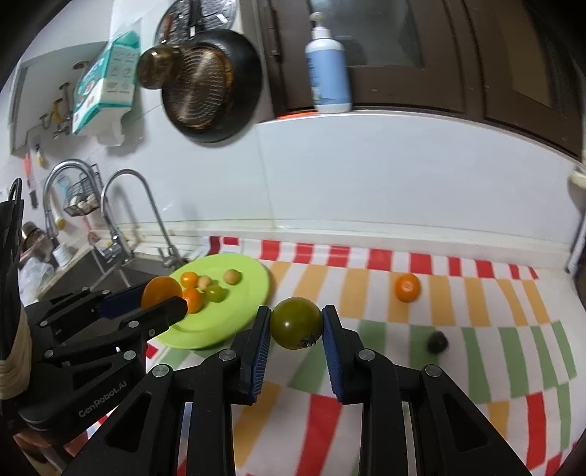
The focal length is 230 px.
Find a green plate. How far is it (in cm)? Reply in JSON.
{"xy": [218, 321], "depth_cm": 30.6}
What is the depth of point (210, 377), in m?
0.06
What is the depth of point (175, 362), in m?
0.25
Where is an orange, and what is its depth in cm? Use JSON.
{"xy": [407, 288], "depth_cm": 28.3}
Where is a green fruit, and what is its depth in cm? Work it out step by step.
Position in the image: (296, 319)
Opposite edges: (291, 297), (301, 348)
Span in the image = sqrt((301 - 291)^2 + (348 - 297)^2) = 52 px
Physical span ≈ 2.6 cm
Distance = focal length * physical span / span in the image = 230 * 2.6 / 52 = 11.5 cm
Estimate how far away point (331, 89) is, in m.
0.28
